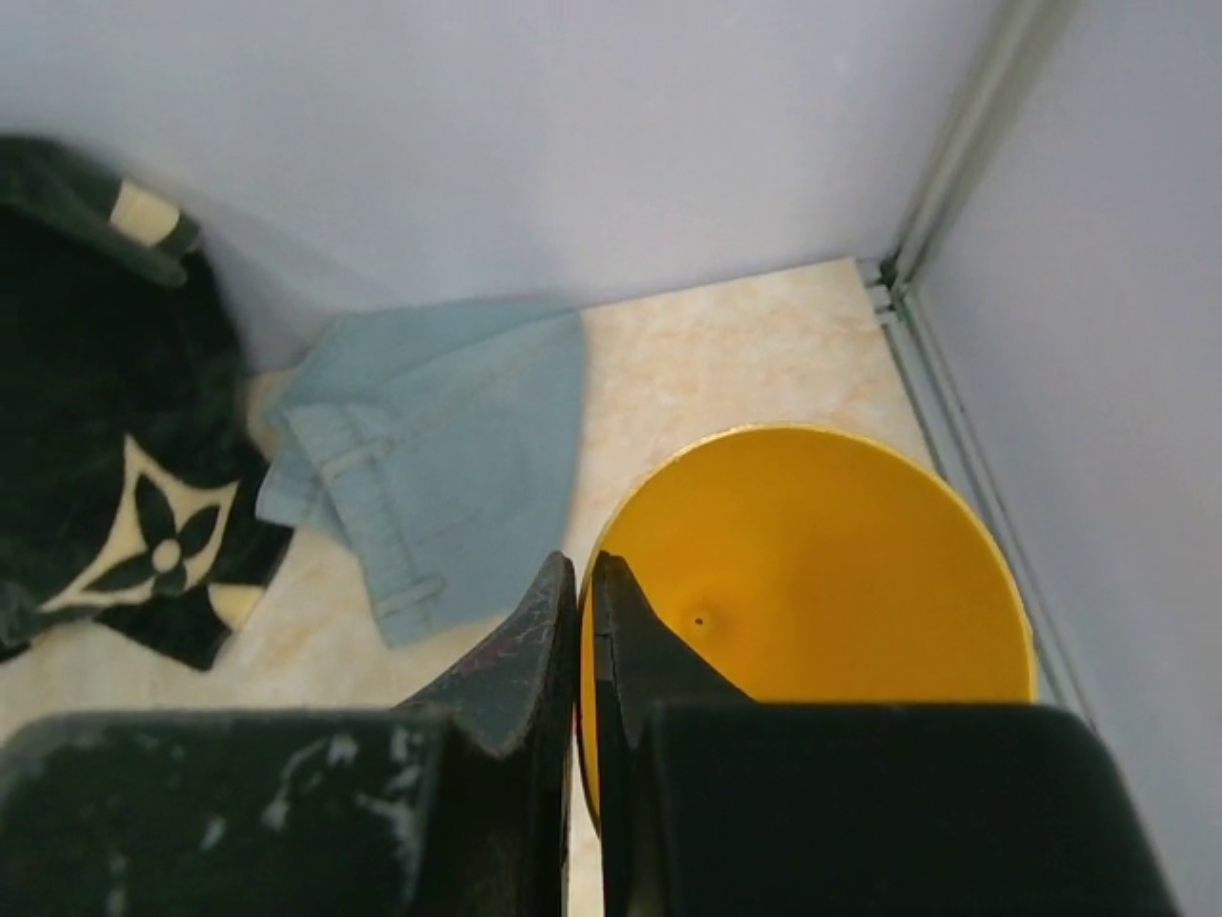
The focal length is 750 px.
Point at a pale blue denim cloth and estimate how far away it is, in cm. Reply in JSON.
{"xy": [426, 425], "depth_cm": 61.5}
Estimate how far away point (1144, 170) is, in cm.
41.4
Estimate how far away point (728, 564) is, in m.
0.198
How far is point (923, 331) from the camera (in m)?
0.673
